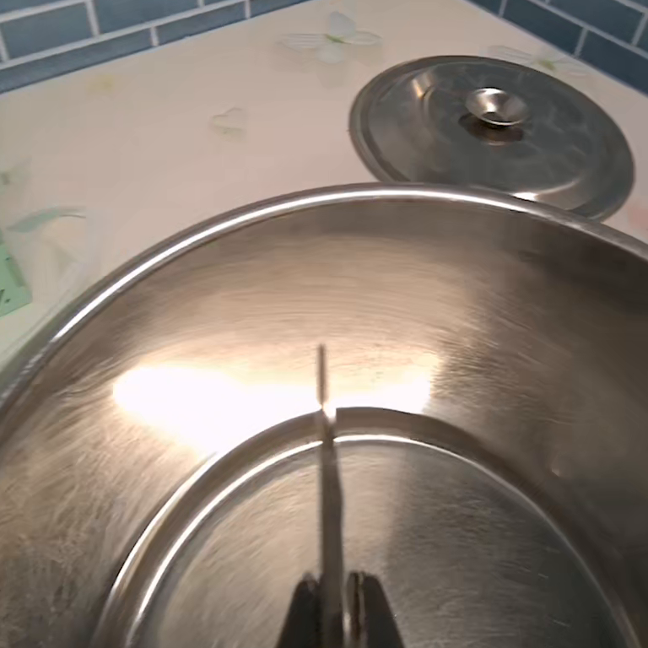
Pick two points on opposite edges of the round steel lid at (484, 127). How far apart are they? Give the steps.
Actual size ≈ 25.9 cm
Edges: (353, 104), (630, 154)
Size in pixels = sqrt((630 - 353)^2 + (154 - 104)^2) = 281 px
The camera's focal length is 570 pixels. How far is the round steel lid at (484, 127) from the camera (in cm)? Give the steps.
Depth = focal length * actual size / size in pixels = 570 * 25.9 / 281 = 52.5 cm
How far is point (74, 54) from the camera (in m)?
0.573
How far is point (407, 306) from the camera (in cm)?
21.2
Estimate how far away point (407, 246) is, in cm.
20.0
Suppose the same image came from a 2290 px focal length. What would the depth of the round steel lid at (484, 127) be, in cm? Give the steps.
Depth = focal length * actual size / size in pixels = 2290 * 25.9 / 281 = 211.1 cm
